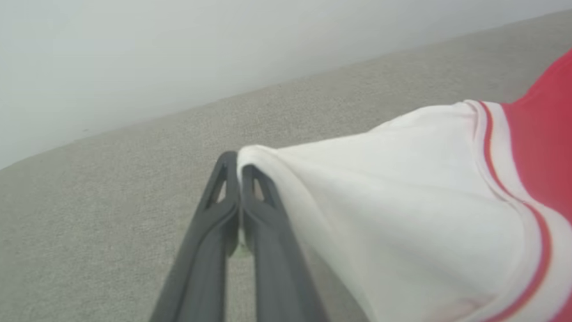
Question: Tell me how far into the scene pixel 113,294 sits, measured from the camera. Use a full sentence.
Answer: The distance between the lens and pixel 113,294 is 223 mm.

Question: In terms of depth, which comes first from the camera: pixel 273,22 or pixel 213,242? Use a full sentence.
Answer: Comparing pixel 273,22 with pixel 213,242, the nearer to the camera is pixel 213,242.

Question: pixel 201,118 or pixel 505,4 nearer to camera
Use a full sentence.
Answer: Between pixel 201,118 and pixel 505,4, the one closer to the camera is pixel 201,118.

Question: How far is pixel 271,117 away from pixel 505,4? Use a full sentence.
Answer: Between pixel 271,117 and pixel 505,4, the distance is 568 mm.

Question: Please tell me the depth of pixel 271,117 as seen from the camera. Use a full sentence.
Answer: Pixel 271,117 appears at a camera distance of 358 mm.

